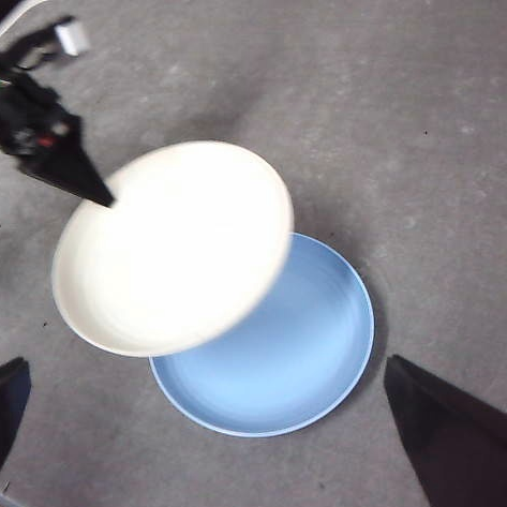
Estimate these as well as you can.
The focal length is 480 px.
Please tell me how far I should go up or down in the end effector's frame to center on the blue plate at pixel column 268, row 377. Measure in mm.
176 millimetres down.
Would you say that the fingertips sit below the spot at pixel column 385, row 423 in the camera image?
No.
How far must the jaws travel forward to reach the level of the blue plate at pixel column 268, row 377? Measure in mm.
245 millimetres.
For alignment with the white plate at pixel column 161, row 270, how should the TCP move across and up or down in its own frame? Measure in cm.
3.8 centimetres left / 8.4 centimetres down.
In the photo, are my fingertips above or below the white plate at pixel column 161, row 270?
Below.
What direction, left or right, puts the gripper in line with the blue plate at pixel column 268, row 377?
Right.
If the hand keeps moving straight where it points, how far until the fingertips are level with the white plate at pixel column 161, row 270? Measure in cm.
26.4 centimetres.
